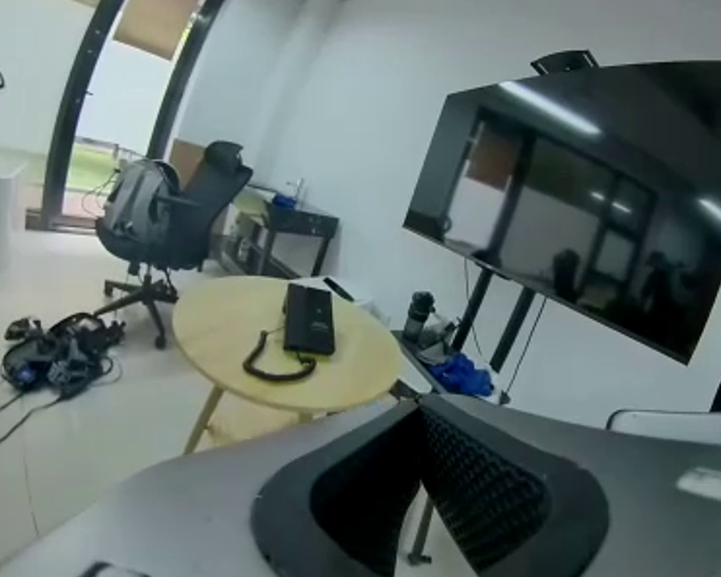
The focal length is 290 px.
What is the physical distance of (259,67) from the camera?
2059mm

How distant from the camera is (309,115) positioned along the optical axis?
2003 mm

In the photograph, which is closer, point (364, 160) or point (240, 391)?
point (240, 391)

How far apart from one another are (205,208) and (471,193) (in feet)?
4.46

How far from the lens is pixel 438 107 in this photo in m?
1.34

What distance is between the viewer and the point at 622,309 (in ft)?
1.63

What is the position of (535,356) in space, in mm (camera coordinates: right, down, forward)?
(716, 308, 1101)

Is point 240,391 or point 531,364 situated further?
point 531,364

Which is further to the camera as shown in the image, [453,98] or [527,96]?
[453,98]

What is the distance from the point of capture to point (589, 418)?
3.128 ft

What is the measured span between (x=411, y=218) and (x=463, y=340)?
577 mm

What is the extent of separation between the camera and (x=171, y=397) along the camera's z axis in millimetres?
1167

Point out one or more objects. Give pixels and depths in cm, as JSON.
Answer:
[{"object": "telephone", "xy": [306, 317], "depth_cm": 68.2}, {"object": "table", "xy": [224, 313], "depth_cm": 67.8}, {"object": "screen", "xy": [599, 206], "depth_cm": 54.6}]

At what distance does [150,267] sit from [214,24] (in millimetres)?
1973

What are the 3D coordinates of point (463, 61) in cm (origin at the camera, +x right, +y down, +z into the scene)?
(52.1, -121.5, 121.6)

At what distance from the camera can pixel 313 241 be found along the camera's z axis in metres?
1.92

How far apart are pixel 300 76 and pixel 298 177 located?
0.89m

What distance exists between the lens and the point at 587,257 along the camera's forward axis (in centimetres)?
57.9
